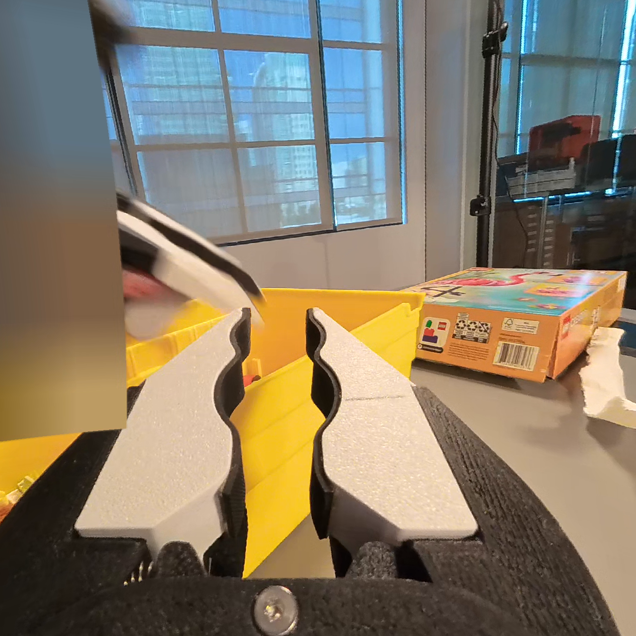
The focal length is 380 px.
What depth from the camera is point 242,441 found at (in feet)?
0.500

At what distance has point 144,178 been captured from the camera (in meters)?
2.614

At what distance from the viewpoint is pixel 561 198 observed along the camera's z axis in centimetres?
367.1

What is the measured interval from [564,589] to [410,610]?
0.025 metres

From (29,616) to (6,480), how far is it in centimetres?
23.7

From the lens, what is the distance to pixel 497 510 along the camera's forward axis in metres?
0.068

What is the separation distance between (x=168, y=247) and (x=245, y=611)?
17.5 cm

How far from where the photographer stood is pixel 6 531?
5.6 cm

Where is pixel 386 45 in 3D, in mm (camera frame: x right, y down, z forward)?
(514, -2191, 3372)

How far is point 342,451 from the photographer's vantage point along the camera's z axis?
0.252 feet

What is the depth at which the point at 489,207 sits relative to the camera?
897 mm

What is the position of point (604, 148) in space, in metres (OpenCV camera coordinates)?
(2.510, -1.477, 3.837)

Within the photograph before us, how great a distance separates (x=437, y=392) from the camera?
0.362 m

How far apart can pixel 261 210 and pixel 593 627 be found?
317.2 cm

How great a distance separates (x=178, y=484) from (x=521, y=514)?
0.061 meters

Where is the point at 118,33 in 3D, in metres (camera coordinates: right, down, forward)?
(-0.095, -0.132, 0.180)

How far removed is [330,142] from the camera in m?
3.272
